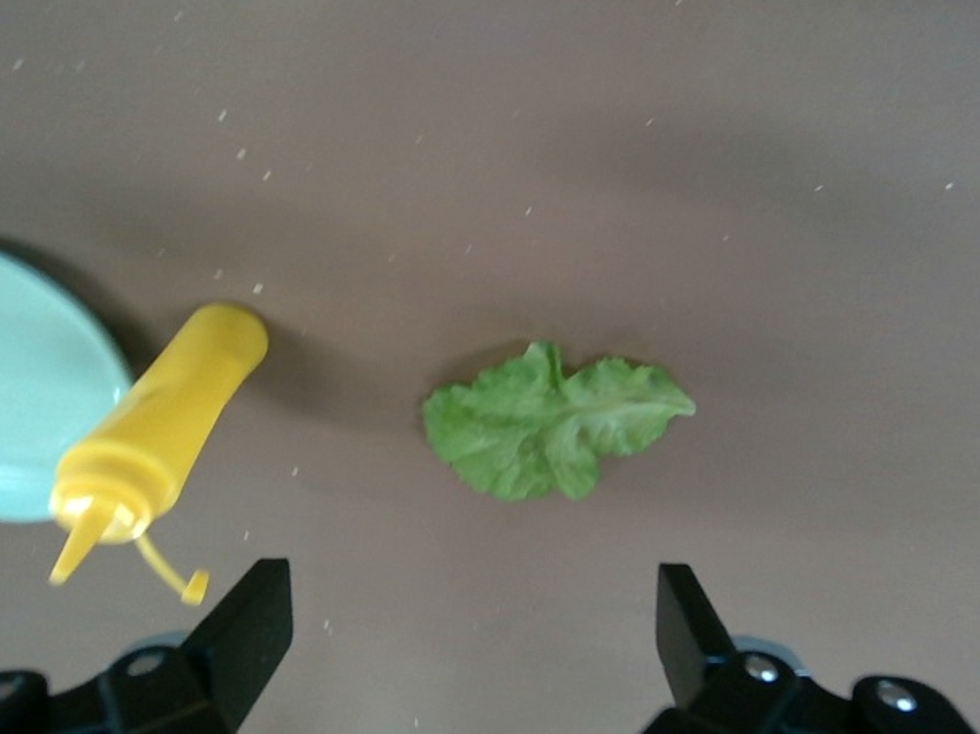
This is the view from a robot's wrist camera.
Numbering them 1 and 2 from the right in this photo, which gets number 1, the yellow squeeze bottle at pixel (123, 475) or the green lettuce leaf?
the green lettuce leaf
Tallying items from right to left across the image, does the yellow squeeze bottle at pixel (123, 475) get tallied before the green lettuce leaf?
no
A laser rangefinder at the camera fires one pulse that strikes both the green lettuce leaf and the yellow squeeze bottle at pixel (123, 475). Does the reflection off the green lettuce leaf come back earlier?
no
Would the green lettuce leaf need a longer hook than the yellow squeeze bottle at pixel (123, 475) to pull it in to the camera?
yes
